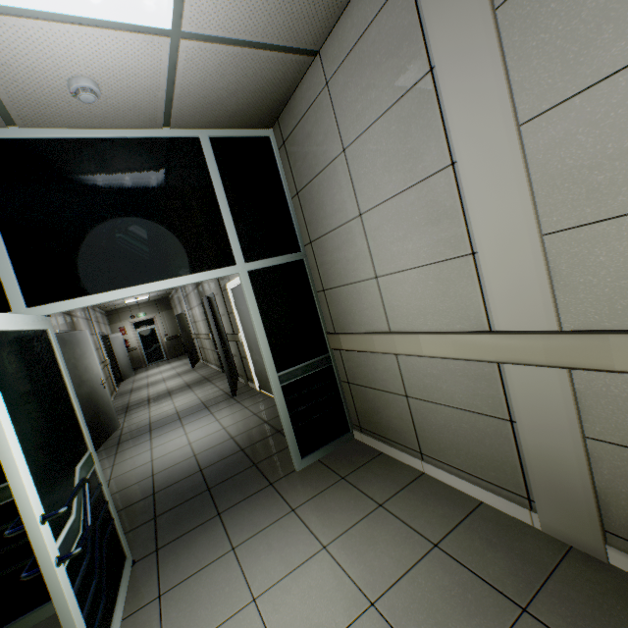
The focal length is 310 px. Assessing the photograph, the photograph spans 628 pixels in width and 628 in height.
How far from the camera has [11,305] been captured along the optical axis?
213 cm

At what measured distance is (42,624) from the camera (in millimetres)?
2082

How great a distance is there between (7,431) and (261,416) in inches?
140

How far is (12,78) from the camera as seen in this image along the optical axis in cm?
182

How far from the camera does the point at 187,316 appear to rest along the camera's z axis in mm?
12516

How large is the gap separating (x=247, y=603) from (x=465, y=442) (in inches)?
65.2

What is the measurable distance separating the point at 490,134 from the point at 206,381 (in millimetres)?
8447

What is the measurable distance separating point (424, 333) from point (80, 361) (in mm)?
5942

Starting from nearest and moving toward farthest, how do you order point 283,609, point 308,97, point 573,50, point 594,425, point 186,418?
point 573,50 → point 594,425 → point 283,609 → point 308,97 → point 186,418

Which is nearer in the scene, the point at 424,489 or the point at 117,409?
the point at 424,489

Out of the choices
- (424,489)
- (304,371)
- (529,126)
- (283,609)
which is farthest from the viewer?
(304,371)

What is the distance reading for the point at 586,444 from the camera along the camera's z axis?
4.90 ft

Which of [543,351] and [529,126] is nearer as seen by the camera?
[529,126]

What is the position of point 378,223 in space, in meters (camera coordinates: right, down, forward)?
(0.46, -0.65, 2.25)

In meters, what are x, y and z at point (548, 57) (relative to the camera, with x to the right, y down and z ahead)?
(0.92, -1.01, 1.23)

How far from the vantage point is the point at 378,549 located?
195cm

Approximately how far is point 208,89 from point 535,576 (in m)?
3.60

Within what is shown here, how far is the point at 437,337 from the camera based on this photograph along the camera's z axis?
6.61ft

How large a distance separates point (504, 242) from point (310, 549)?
221cm

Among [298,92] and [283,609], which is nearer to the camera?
[283,609]

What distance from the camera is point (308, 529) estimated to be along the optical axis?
89.5 inches

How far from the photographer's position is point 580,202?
4.17ft

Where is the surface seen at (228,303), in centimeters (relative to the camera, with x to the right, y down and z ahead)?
(-178, -21, 652)
